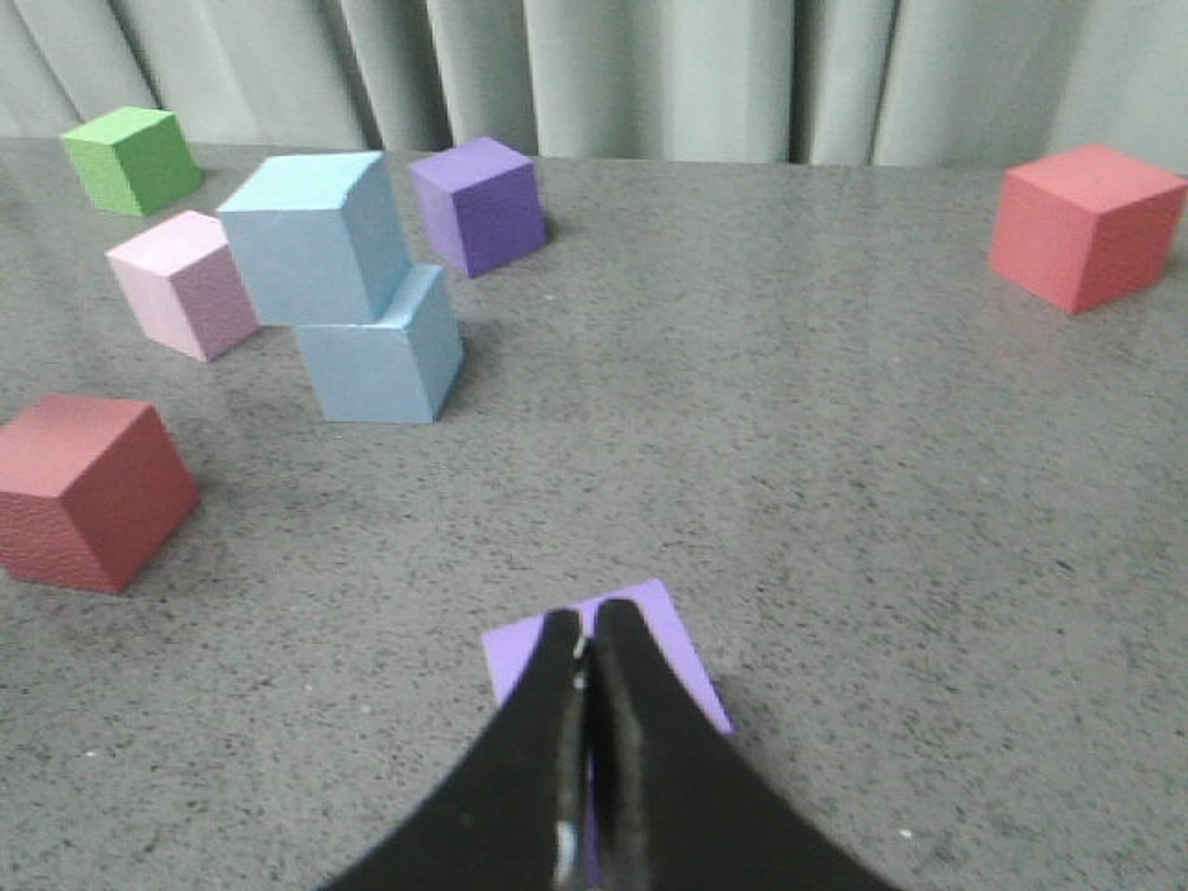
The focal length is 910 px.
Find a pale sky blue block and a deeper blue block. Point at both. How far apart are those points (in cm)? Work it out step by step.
Pale sky blue block: at (314, 234), depth ≈ 41.0 cm
Deeper blue block: at (385, 353), depth ≈ 44.7 cm
Gap across the image ≈ 5.5 cm
Depth gap = 44.7 - 41.0 = 3.7 cm
Distance = √(gap across the image² + depth gap²) = √(5.5² + 3.7²) = 6.6 cm
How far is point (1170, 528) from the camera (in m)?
0.369
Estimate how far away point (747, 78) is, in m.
0.638
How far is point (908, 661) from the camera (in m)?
0.334
